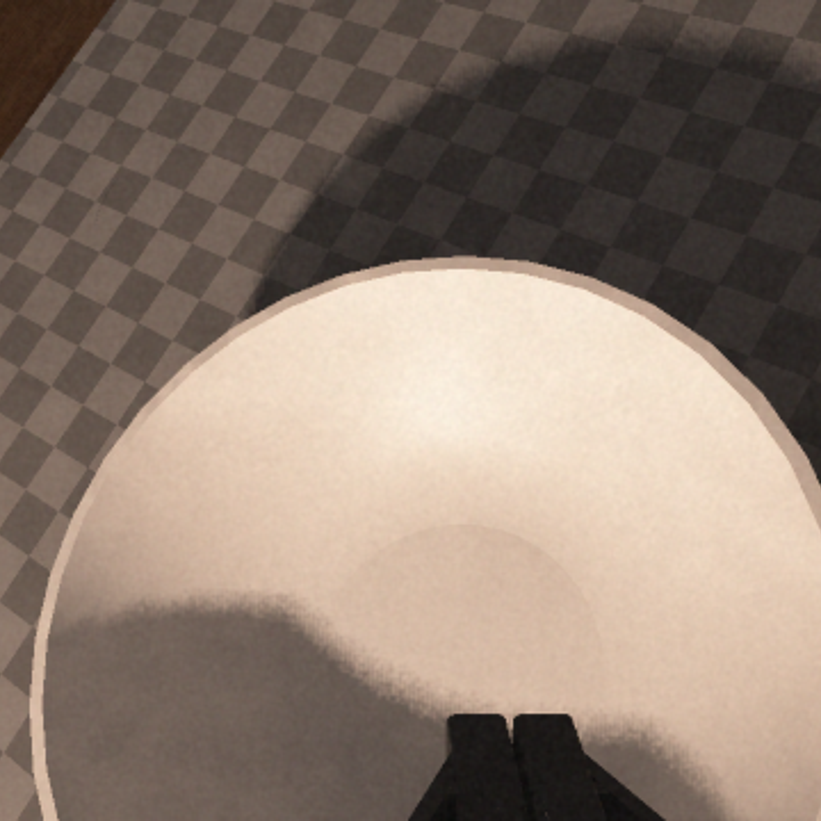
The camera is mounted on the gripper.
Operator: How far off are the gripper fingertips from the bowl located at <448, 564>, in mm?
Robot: about 114 millimetres
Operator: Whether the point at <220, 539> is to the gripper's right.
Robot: no
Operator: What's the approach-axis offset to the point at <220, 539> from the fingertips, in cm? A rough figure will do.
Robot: about 12 centimetres
